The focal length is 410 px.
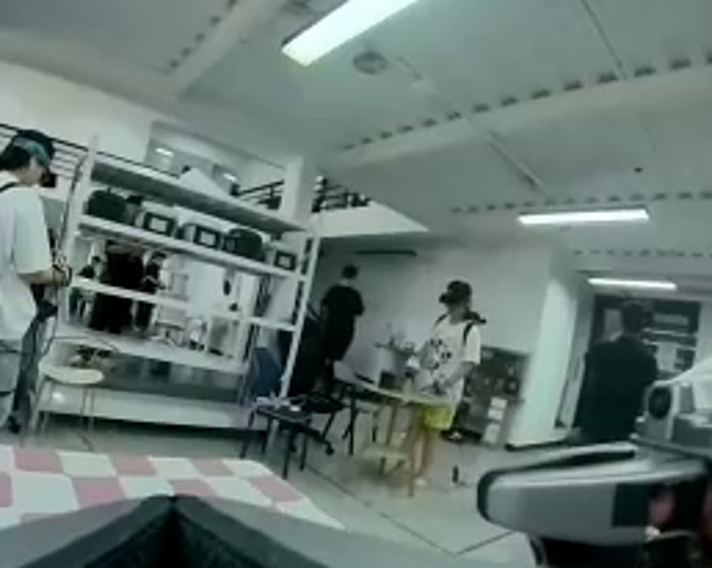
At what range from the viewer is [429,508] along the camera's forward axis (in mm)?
2965

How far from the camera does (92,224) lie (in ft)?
7.328

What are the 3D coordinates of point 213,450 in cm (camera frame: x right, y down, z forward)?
(-98.0, 126.4, 285.8)

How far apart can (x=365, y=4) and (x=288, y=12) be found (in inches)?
30.40

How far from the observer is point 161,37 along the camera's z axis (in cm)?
253.6

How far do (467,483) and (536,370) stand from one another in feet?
8.594

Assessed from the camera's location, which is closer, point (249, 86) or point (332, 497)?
point (332, 497)

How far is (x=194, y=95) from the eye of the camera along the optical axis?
3.225 metres

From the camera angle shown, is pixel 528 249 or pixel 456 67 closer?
pixel 456 67

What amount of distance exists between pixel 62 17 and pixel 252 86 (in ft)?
5.232

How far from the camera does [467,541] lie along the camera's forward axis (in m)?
2.538

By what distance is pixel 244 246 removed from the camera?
124.64 inches

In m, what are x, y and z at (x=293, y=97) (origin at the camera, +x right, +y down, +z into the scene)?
(-0.435, -1.566, 3.389)

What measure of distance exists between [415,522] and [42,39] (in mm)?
4328

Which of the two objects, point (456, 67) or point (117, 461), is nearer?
point (117, 461)

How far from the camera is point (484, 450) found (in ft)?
17.720

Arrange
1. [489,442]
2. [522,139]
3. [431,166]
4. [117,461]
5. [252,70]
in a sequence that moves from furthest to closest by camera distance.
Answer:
[489,442], [431,166], [522,139], [252,70], [117,461]

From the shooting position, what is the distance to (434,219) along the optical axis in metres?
5.574

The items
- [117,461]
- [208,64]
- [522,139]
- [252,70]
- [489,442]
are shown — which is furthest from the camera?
[489,442]

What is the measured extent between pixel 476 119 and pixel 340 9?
1802mm

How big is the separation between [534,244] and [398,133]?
309.9 cm

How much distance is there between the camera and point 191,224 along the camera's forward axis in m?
2.840

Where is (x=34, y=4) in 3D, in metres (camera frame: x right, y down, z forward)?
(-1.976, -2.037, 1.955)
